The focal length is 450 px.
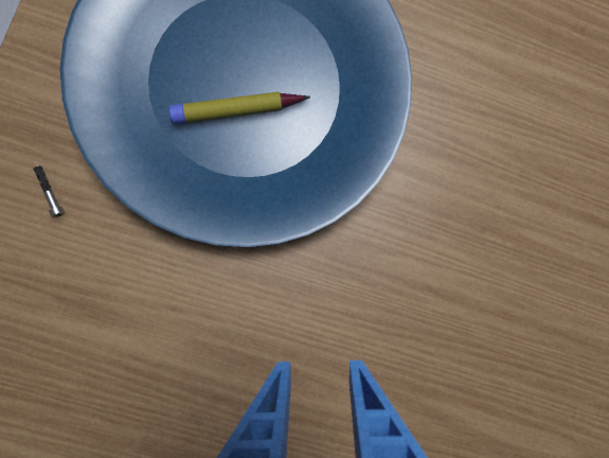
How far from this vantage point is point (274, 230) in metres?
0.33

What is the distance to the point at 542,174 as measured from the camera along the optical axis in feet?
1.20

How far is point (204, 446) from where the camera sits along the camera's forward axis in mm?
336

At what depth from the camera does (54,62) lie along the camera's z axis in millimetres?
345

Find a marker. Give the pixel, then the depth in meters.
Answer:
(232,107), 0.334 meters

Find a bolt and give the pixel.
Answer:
[48, 193]

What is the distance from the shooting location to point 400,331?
350 mm

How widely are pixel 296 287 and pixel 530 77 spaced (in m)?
0.27

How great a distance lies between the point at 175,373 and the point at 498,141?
12.36 inches

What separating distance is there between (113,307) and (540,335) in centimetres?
33.4

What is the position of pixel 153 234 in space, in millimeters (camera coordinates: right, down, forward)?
(-112, 4, 342)

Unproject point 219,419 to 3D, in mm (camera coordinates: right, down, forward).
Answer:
(-62, 140, 338)

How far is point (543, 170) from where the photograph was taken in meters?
0.37

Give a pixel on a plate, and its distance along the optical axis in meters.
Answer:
(234, 46), 0.351 meters

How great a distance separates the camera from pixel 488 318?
355 millimetres

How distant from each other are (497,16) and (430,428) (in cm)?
34.5

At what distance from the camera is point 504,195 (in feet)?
1.19
